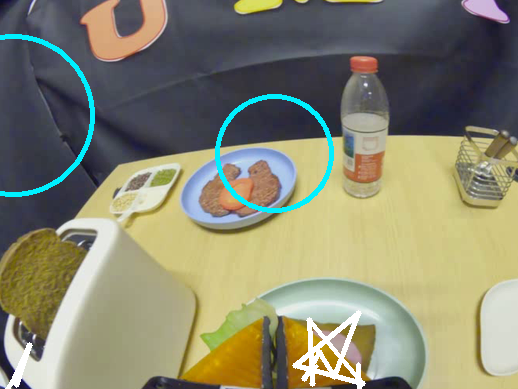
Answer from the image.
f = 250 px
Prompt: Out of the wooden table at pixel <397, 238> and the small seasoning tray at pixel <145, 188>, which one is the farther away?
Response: small seasoning tray

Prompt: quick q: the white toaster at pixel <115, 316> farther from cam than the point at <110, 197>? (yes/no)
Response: no

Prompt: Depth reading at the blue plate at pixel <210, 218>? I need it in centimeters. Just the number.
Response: 39.0

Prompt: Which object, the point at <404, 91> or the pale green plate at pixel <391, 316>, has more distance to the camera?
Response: point at <404, 91>

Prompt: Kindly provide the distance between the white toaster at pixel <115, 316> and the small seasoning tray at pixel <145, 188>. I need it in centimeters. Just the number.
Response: 39.4

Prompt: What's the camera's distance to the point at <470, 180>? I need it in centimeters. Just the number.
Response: 27.8

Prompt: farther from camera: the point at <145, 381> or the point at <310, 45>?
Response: point at <310, 45>

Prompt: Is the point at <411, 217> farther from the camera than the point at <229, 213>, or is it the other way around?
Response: point at <229, 213>

